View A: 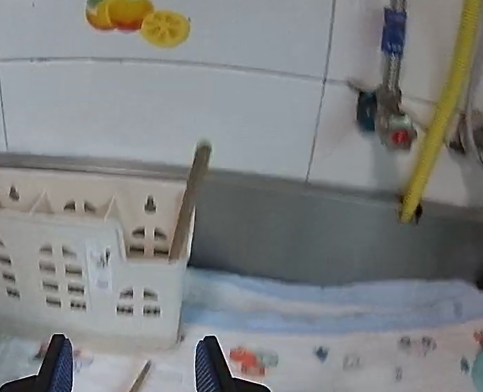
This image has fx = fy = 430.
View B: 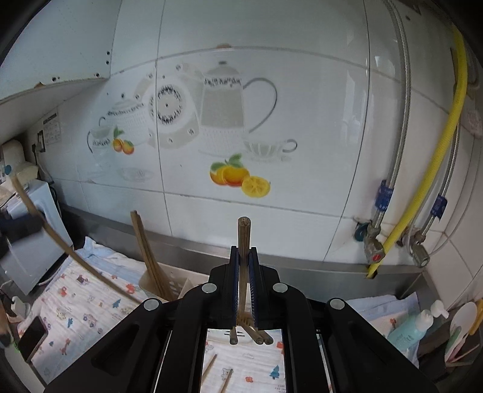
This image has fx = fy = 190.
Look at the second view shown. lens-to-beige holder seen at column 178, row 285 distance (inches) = 11.9
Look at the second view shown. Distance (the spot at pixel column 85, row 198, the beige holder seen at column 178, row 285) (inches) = 16.2
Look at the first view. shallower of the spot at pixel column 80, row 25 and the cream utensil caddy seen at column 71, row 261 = cream utensil caddy seen at column 71, row 261
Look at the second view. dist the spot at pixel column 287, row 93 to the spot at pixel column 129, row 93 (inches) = 10.8
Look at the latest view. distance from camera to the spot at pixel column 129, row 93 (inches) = 9.8
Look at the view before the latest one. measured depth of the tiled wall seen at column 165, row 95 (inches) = 16.2
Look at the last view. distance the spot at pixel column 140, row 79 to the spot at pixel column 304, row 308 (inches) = 14.7
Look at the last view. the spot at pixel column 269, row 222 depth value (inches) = 12.8
